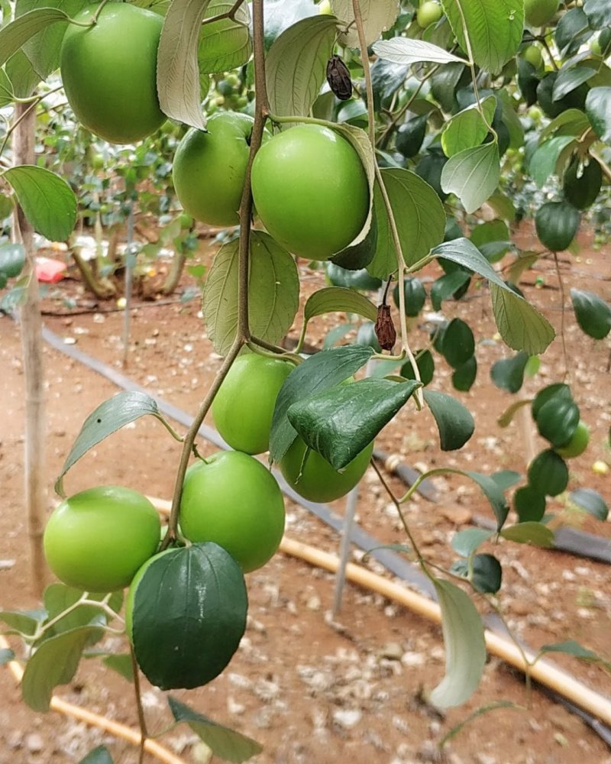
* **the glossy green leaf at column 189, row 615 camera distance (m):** 0.5
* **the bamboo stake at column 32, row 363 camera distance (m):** 1.4
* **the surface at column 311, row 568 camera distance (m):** 1.9
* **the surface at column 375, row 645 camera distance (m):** 1.6
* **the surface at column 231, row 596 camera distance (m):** 0.5
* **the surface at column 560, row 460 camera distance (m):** 1.1
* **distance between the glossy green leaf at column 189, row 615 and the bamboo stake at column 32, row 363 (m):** 1.0
